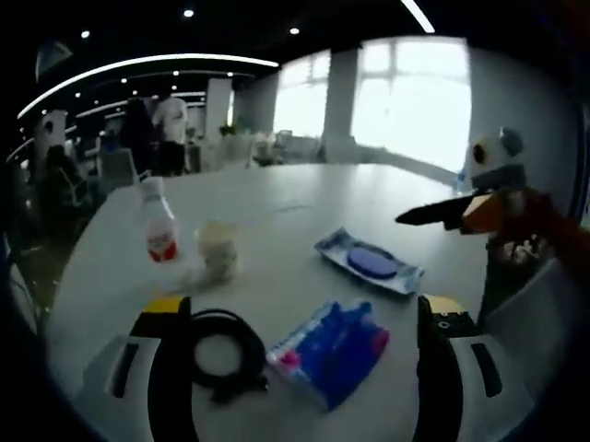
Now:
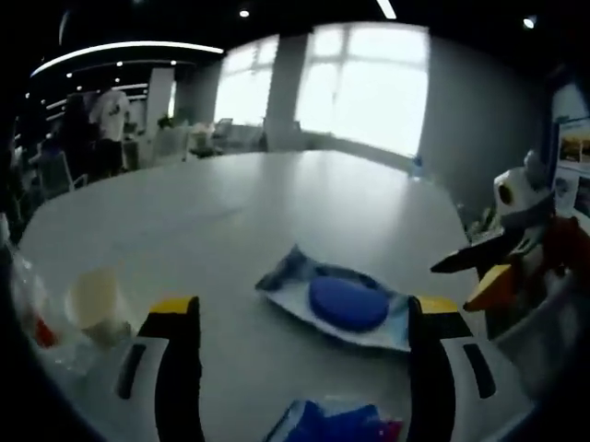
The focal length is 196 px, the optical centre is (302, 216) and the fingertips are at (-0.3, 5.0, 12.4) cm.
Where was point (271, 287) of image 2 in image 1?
[324, 247]
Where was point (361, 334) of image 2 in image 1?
[376, 279]
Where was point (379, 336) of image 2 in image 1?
[388, 283]
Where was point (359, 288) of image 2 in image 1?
[381, 257]
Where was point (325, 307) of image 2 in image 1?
[356, 262]
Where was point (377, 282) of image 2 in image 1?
[394, 257]
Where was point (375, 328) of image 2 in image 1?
[387, 279]
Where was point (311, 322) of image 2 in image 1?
[345, 268]
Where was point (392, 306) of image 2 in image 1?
[400, 271]
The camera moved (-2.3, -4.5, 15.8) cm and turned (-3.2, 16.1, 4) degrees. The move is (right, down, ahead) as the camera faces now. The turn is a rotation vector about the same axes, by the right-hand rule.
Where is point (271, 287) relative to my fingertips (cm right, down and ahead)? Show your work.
In image 1: (324, 247)
Lens distortion: small
With the camera's turn undone = (324, 247) rotated by (3.2, -16.1, -4) degrees = (270, 236)
Parallax in y = 236 - 287 = -51 px
Pixels from centre = 236 - 216 = 20 px
Depth = (focal length · move down - pixels from centre · move ahead) / parallax = (196 · (-4.5) - 20 · 15.8) / (-51) = (-882 - 316) / (-51) = -1198 / (-51) = 23.5 cm
Right of the camera ≈ -4.0 cm
Down from the camera ≈ 9.0 cm
Offset = (right, down, depth) - fingertips = (-4.0, 9.0, 23.5) - (-0.3, 5.0, 12.4) = (-3.7, 4.0, 11.1) cm
Is that point where the fingertips would close? no
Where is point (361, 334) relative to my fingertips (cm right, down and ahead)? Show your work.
In image 1: (376, 279)
Lens distortion: too large to triangulate
Estimated depth ≈ 18.1 cm
Right of the camera ≈ 6.5 cm
Down from the camera ≈ 13.1 cm
Offset = (right, down, depth) - fingertips = (6.5, 13.1, 18.1) - (-0.3, 5.0, 12.4) = (6.8, 8.1, 5.7) cm
Is that point where the fingertips would close? no
